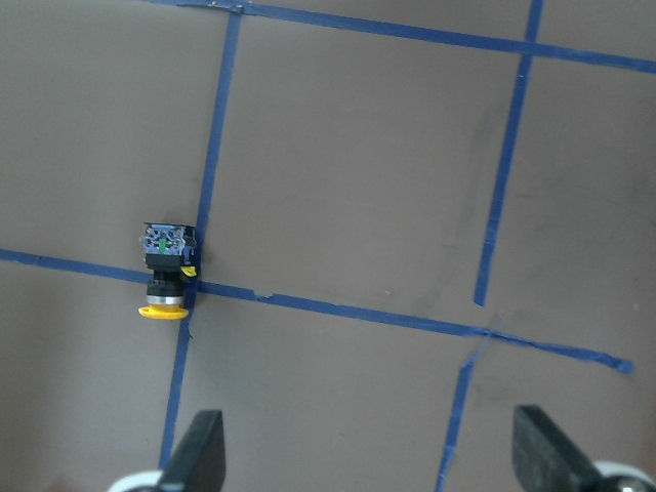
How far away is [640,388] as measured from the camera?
396 mm

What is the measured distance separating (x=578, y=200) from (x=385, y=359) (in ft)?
0.68

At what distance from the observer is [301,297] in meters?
0.41

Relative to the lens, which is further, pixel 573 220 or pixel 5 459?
pixel 5 459

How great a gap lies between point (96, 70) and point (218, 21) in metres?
0.11

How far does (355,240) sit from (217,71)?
18.2 cm

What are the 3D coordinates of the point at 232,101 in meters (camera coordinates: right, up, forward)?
(-0.081, 0.122, 0.399)

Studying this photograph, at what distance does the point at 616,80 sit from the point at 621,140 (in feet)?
0.16

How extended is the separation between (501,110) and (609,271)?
0.523 feet

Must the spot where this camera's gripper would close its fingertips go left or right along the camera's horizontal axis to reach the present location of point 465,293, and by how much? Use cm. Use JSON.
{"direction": "right", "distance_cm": 10.2}

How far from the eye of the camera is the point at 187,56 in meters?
0.40

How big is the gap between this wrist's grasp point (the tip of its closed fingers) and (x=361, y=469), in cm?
28.6

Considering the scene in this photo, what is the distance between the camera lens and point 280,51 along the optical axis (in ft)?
1.29

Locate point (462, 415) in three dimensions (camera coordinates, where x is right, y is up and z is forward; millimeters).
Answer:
(114, -143, 405)

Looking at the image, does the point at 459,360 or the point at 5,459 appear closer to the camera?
the point at 459,360

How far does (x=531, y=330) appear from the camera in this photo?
1.304 ft

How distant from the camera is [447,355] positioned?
0.40 metres

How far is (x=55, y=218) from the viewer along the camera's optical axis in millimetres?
414

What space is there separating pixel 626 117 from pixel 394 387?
0.29 meters

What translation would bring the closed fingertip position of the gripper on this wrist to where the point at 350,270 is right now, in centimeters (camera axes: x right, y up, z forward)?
(0.5, 3.9, 24.2)

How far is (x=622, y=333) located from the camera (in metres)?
0.39

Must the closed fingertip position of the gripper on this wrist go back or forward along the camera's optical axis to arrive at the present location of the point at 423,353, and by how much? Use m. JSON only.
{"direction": "forward", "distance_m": 0.243}

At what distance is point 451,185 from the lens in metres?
0.39

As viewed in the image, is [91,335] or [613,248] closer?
[613,248]

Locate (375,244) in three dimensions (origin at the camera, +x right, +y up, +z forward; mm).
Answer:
(39, 3, 400)
